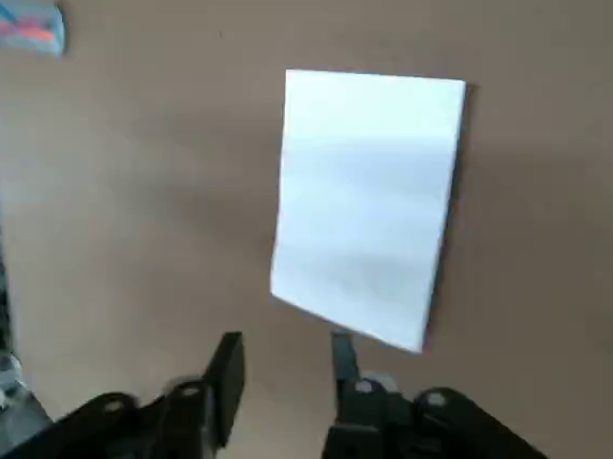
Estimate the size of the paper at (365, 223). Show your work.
Actual span ≈ 22.0 cm
Endpoints: (357, 331), (376, 75)
Apparent span = sqrt((376 - 357)^2 + (331 - 75)^2) = 257 px
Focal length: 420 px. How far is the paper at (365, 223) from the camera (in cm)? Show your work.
Distance = focal length * actual span / apparent span = 420 * 22.0 / 257 = 36.0 cm
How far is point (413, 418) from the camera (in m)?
0.102
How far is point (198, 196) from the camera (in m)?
0.503
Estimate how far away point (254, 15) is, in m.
0.409
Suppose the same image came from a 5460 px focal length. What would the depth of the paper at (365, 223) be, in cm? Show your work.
Distance = focal length * actual span / apparent span = 5460 * 22.0 / 257 = 467.4 cm
